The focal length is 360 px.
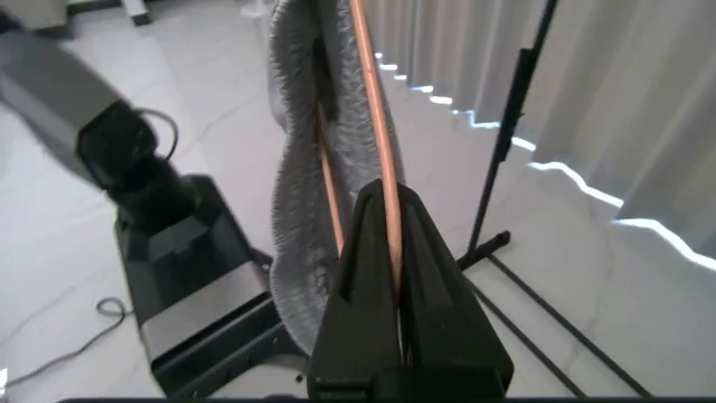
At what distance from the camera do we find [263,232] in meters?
1.40

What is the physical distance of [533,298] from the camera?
1.15m

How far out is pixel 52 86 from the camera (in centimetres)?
35.7

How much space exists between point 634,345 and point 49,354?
1793mm

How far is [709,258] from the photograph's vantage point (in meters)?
1.17

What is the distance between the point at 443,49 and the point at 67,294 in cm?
192.4

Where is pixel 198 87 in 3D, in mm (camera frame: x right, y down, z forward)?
(-981, -716, 2262)

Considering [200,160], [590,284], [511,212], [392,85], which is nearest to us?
[590,284]

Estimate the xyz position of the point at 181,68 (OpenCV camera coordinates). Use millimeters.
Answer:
(-1192, -917, 2477)

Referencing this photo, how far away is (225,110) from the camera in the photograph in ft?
6.73

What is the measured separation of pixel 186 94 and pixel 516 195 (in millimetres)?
1967

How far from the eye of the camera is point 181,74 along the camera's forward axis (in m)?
2.42

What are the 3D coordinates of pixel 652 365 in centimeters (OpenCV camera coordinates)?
(83.4, 45.8, 98.6)

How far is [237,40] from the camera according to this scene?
273.2cm

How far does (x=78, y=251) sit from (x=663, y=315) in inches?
81.46

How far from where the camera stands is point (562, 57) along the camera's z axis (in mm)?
1306

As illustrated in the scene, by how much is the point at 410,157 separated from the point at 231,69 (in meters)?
1.46

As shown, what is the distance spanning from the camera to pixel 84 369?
109.0 centimetres

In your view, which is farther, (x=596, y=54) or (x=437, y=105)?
(x=437, y=105)

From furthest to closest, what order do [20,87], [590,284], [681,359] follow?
[590,284], [681,359], [20,87]

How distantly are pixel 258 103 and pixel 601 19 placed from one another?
1.63 meters

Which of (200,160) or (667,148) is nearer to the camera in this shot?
(667,148)

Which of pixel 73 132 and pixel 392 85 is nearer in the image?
pixel 73 132
